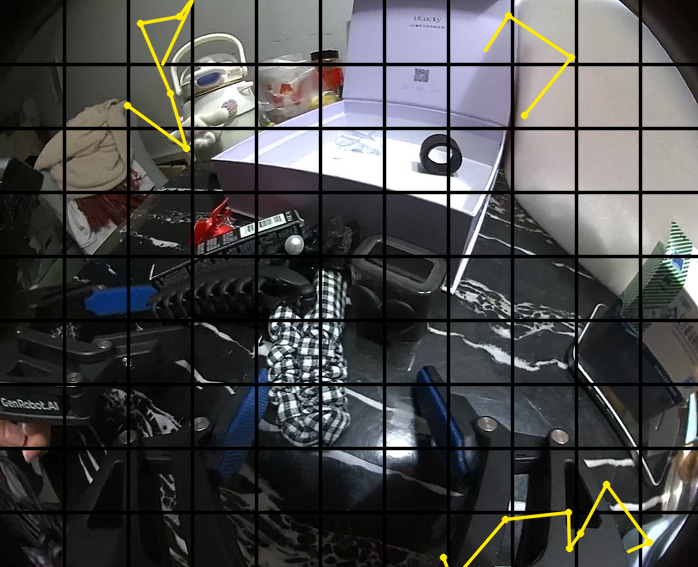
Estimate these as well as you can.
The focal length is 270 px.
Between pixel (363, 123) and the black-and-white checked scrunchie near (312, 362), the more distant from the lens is pixel (363, 123).
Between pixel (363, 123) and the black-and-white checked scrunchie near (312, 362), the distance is 343 mm.
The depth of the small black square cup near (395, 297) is 118 mm.
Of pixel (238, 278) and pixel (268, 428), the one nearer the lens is pixel (268, 428).
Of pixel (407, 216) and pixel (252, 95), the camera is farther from pixel (252, 95).
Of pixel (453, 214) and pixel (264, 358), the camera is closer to pixel (453, 214).
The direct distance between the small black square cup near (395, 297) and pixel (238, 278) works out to 85 mm.
